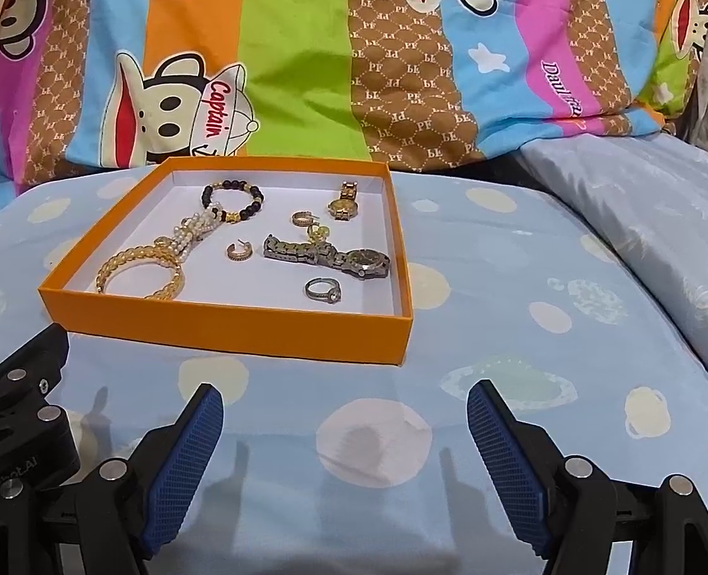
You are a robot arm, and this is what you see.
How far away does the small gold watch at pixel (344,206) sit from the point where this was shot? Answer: 31.3cm
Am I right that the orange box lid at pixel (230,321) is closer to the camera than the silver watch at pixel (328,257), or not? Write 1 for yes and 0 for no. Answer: 1
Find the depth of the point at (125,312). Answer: 17.6cm
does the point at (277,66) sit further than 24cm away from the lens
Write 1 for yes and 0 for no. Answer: 1
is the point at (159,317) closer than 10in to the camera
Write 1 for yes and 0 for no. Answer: 1
